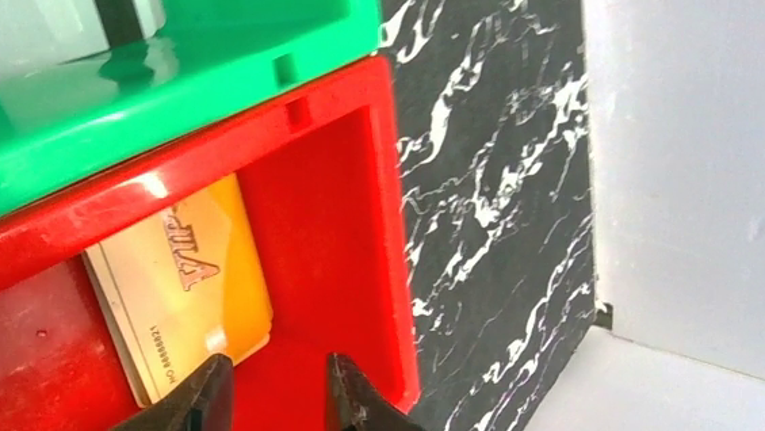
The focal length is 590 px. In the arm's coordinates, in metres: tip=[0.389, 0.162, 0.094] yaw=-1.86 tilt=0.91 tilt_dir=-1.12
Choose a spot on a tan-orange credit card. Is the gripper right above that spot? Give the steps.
Tan-orange credit card: at (184, 283)
Where the gripper would land: (142, 305)
Gap right in the picture ≈ 0.016 m
Gap up in the picture ≈ 0.005 m
Picture right, in the arm's axes = (cos(yaw), sin(yaw)) = (cos(-1.86), sin(-1.86)) = (-0.285, -0.958)
Picture up, in the arm's axes = (-sin(yaw), cos(yaw)) = (0.958, -0.285)
Move = gap right · picture right + gap up · picture up = 0.016 · (-0.285, -0.958) + 0.005 · (0.958, -0.285) = (0.000, -0.017) m
Goal = tip + move = (0.389, 0.162) + (0.000, -0.017) = (0.389, 0.145) m
Distance to move = √(0.000² + (-0.017)²) = 0.017 m
Lined up (within 0.02 m)? 0.017 < 0.02, so yes
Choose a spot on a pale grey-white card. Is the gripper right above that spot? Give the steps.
Pale grey-white card: at (22, 12)
Where the gripper would land: (142, 305)
Gap right in the picture ≈ -0.025 m
Gap up in the picture ≈ 0.088 m
Picture right, in the arm's axes = (cos(yaw), sin(yaw)) = (cos(-1.86), sin(-1.86)) = (-0.285, -0.958)
Picture up, in the arm's axes = (-sin(yaw), cos(yaw)) = (0.958, -0.285)
Move = gap right · picture right + gap up · picture up = -0.025 · (-0.285, -0.958) + 0.088 · (0.958, -0.285) = (0.091, -0.001) m
Goal = tip + move = (0.389, 0.162) + (0.091, -0.001) = (0.480, 0.161) m
Distance to move = √(0.091² + (-0.001)²) = 0.091 m
Lined up (within 0.02 m)? 0.091 ≥ 0.02, so no
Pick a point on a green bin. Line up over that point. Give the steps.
Green bin: at (137, 87)
Where the gripper would land: (142, 305)
Gap right in the picture ≈ -0.029 m
Gap up in the picture ≈ 0.066 m
Picture right, in the arm's axes = (cos(yaw), sin(yaw)) = (cos(-1.86), sin(-1.86)) = (-0.285, -0.958)
Picture up, in the arm's axes = (-sin(yaw), cos(yaw)) = (0.958, -0.285)
Move = gap right · picture right + gap up · picture up = -0.029 · (-0.285, -0.958) + 0.066 · (0.958, -0.285) = (0.071, 0.009) m
Goal = tip + move = (0.389, 0.162) + (0.071, 0.009) = (0.460, 0.171) m
Distance to move = √(0.071² + 0.009²) = 0.072 m
Lined up before the move (within 0.02 m)? 0.072 ≥ 0.02, so no
